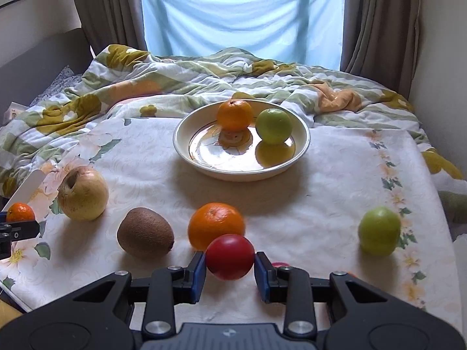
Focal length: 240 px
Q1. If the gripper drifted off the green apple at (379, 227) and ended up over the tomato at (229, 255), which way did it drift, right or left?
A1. left

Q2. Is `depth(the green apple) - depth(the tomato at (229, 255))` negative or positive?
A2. positive

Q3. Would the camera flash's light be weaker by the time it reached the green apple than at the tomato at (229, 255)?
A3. yes

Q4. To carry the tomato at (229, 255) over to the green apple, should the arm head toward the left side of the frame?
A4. no

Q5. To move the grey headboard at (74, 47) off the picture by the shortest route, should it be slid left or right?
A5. left

